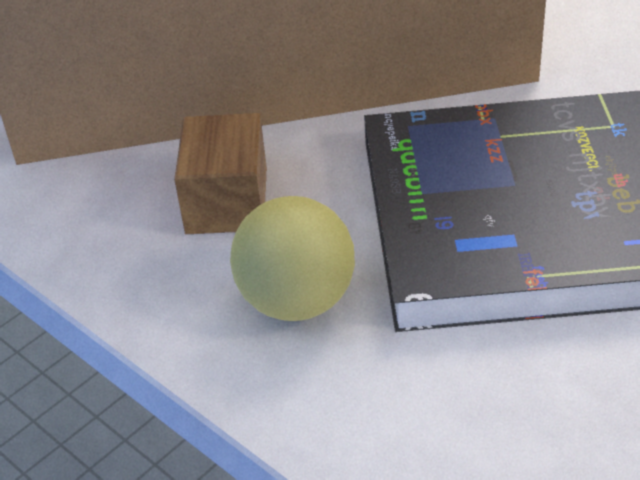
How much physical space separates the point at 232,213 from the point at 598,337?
7.33 inches

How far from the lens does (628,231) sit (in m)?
0.521

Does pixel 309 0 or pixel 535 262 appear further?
pixel 309 0

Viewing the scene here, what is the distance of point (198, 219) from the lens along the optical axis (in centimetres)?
56.0

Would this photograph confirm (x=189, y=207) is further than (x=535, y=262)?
Yes

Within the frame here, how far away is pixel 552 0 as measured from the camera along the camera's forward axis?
0.709 metres

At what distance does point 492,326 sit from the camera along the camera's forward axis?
1.673 ft

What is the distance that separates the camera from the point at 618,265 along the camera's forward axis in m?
0.506

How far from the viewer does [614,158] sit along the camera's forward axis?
561 millimetres

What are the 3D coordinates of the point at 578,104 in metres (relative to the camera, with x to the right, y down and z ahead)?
(0.137, -0.072, 0.595)

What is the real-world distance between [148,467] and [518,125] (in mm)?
943

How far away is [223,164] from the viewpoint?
546mm

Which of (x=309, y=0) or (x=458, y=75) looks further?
(x=458, y=75)

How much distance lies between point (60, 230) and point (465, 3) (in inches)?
9.68

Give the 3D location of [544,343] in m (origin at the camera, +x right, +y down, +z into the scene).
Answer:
(0.100, 0.046, 0.501)

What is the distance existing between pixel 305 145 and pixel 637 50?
0.691 feet

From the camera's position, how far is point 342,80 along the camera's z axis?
0.621m
